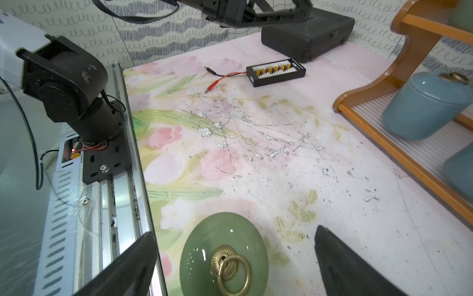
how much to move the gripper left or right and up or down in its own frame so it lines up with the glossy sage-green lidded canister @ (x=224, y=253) left: 0.008 meters, then down: 0.041 meters
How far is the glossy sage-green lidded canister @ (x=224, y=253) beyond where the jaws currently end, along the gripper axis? 0.017 meters
